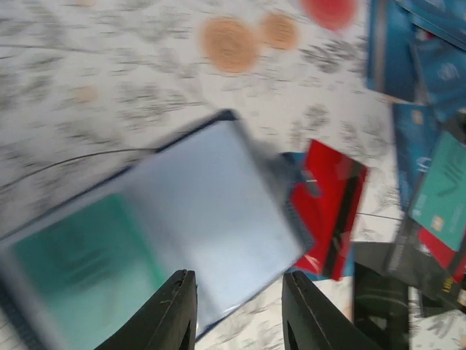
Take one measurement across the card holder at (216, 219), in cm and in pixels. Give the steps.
Actual span ~ 17.3 cm
Edge pixels: (20, 333), (299, 174)
Apparent span = sqrt((299 - 20)**2 + (333 - 174)**2) = 321 px
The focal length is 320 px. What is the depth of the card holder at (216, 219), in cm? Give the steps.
Depth = focal length * actual span / apparent span = 320 * 17.3 / 321 = 17.2 cm
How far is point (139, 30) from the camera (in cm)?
18.7
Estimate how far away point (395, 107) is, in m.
0.247
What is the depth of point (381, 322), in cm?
22.1
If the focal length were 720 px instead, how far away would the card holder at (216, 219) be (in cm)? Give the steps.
Depth = focal length * actual span / apparent span = 720 * 17.3 / 321 = 38.8 cm
